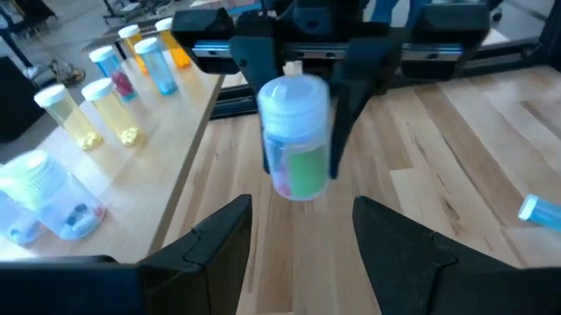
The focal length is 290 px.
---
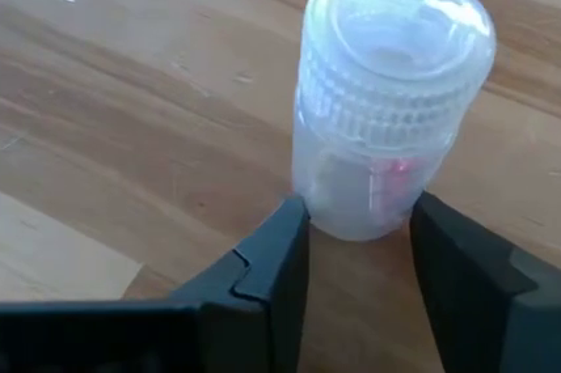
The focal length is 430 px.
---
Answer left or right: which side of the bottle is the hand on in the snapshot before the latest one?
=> right
